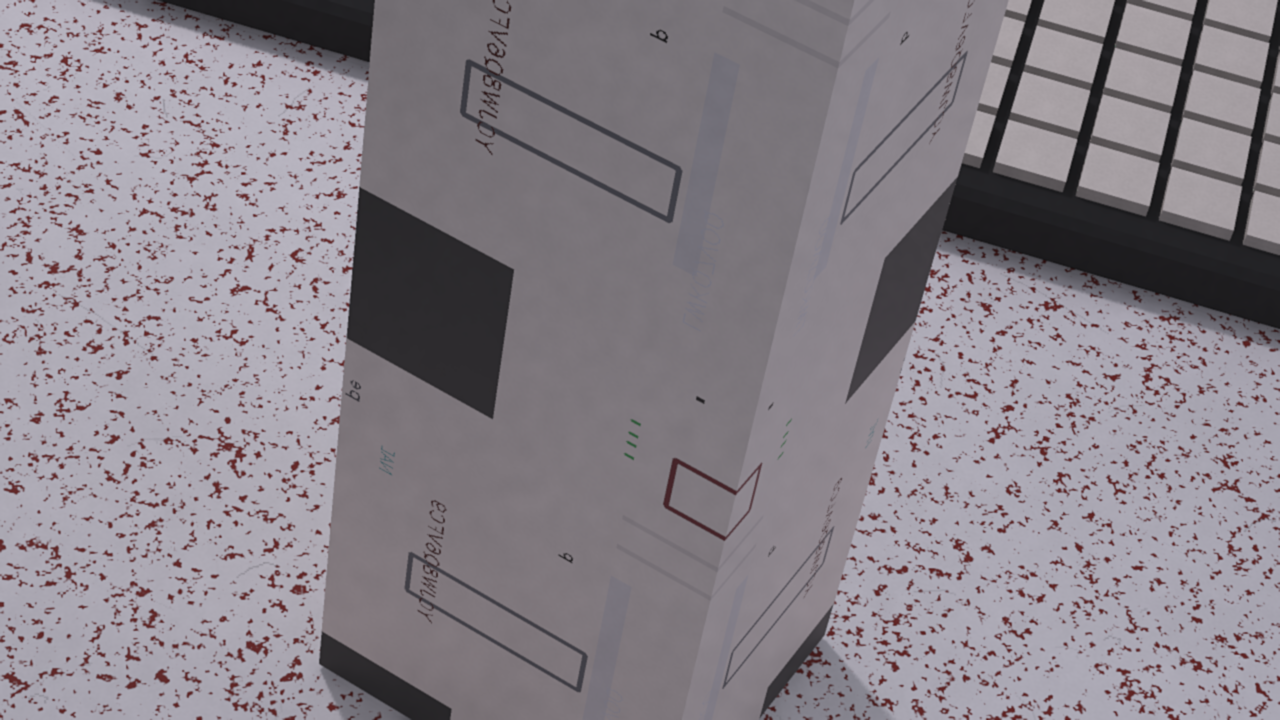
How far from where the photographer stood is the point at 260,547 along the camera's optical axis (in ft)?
1.670

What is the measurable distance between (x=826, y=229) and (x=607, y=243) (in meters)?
0.032

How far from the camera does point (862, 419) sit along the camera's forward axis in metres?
0.453

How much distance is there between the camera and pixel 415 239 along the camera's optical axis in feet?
1.343

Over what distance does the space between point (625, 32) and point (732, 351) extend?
0.051 meters

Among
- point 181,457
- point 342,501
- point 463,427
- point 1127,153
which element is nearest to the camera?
point 463,427

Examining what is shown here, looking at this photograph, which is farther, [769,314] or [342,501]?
[342,501]

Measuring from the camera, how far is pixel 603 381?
0.404m

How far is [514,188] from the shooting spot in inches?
15.40

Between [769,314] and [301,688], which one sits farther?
[301,688]

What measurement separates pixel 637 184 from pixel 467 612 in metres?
0.108

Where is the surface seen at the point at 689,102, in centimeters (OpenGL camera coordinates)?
(0.7, 3.5, -36.3)

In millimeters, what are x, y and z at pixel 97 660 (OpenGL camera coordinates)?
(-98, -54, -485)

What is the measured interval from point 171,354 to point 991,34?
20.6 cm

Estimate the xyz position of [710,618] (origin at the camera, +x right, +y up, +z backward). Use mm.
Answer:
(11, -41, -425)

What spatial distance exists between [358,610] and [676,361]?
0.107 meters

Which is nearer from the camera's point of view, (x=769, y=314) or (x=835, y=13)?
(x=835, y=13)

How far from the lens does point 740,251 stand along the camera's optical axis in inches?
14.71

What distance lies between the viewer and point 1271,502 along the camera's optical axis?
0.555 metres

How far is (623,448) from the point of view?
0.411 metres

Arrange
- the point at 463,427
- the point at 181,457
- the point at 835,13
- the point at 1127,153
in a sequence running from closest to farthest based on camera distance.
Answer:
the point at 835,13
the point at 463,427
the point at 181,457
the point at 1127,153

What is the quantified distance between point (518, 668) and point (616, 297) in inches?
3.59

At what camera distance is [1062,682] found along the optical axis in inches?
20.17
